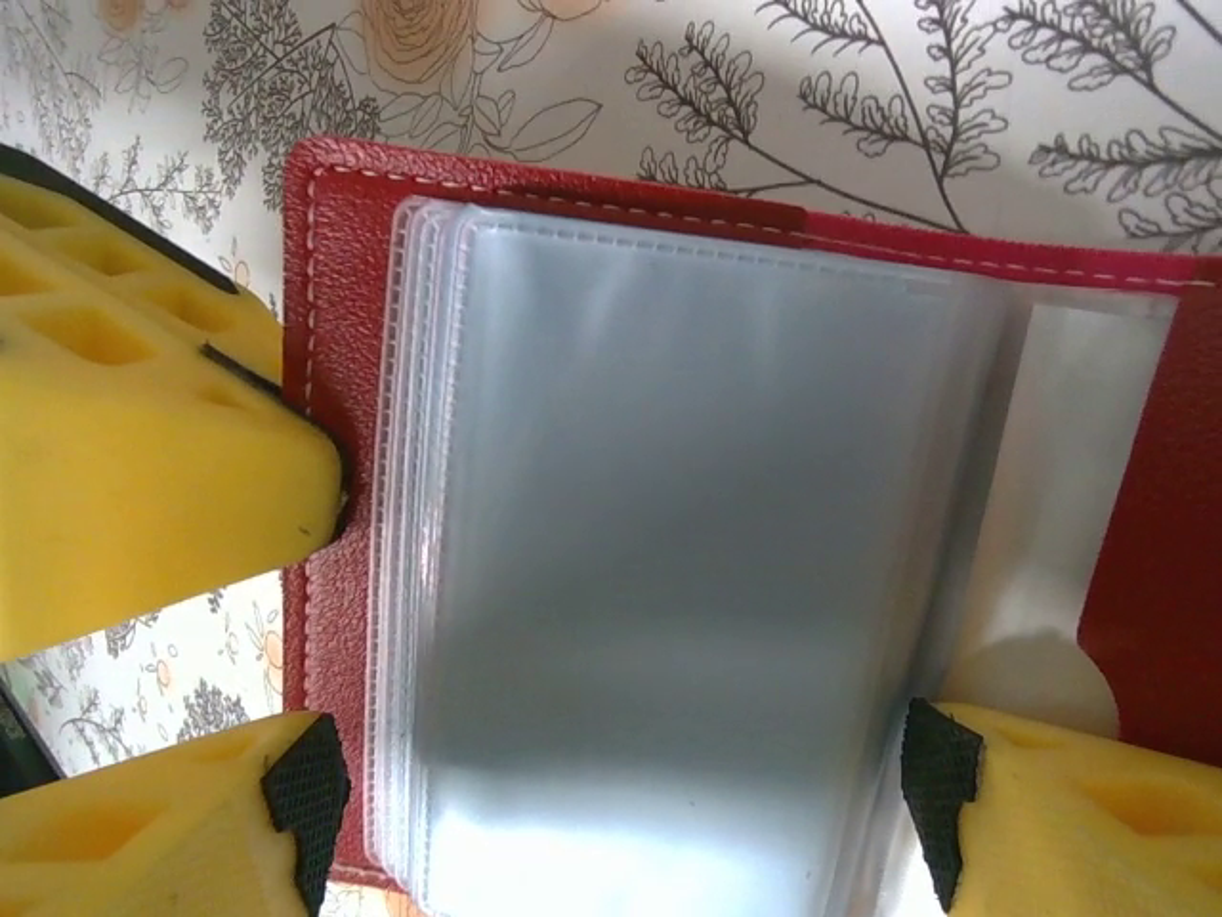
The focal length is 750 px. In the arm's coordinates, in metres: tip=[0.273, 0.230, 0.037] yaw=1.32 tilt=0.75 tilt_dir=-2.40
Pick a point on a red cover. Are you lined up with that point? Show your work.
Red cover: pixel (344, 249)
Going straight down, the gripper lands at: (626, 742)
Offset right in the picture ≈ -0.022 m
Offset up in the picture ≈ 0.061 m
Picture right, in the arm's axes = (cos(yaw), sin(yaw)) = (cos(1.32), sin(1.32)) = (0.248, 0.969)
Picture up, in the arm's axes = (-sin(yaw), cos(yaw)) = (-0.969, 0.248)
Move = offset right × picture right + offset up × picture up = -0.022 × (0.248, 0.969) + 0.061 × (-0.969, 0.248) = (-0.065, -0.006) m
Target = tip + move = (0.273, 0.230) + (-0.065, -0.006) = (0.208, 0.224) m
Distance to move = √((-0.065)² + (-0.006)²) = 0.065 m
Lined up (within 0.02 m)? 0.065 ≥ 0.02, so no
